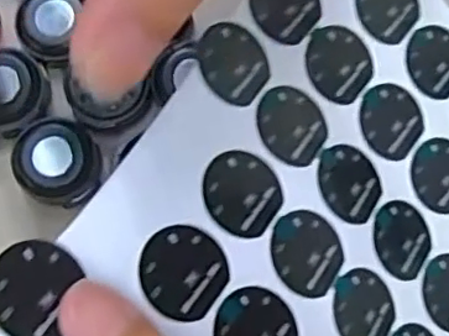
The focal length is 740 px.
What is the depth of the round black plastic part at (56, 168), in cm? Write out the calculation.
Opposite edges: (11, 163), (102, 163)
True size ≈ 3.2 cm
Size in pixels = 102 − 11 = 91 px
Distance from the camera = focal length × true size ÷ size in pixels = 740 × 3.2 ÷ 91 = 26.0 cm
